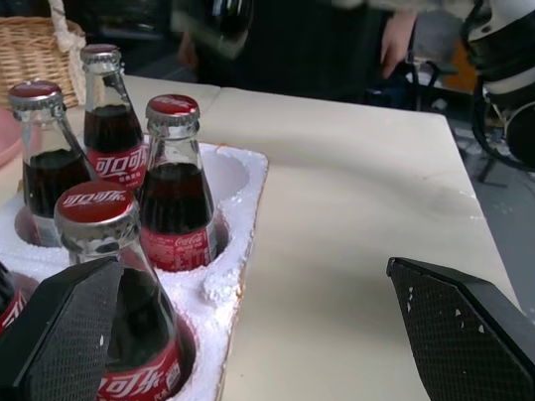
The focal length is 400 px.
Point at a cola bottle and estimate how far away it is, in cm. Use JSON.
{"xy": [56, 166], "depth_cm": 23.4}
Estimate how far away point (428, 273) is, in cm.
8.6
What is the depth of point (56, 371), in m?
0.064
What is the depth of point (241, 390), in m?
0.272
